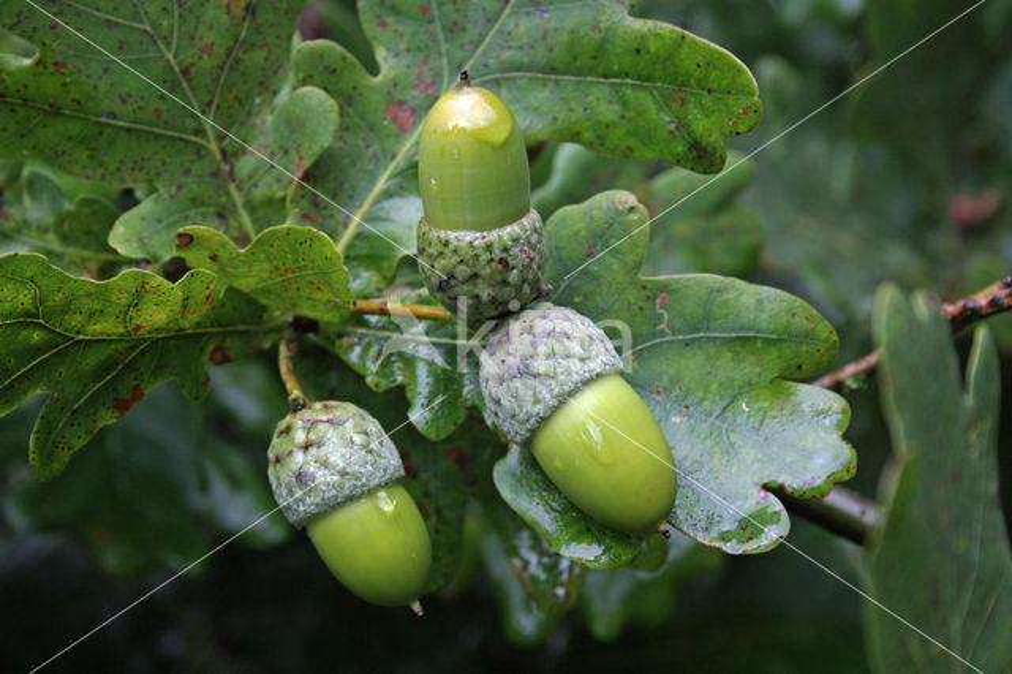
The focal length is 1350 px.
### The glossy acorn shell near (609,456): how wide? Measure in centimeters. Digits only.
1.5

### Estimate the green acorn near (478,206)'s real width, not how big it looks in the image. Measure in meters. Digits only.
0.014

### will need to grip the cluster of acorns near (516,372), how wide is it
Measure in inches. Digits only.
1.9

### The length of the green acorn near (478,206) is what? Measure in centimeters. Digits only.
3.2

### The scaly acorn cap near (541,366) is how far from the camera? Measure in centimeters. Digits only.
17.5

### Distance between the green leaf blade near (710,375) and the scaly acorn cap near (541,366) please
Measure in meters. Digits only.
0.028

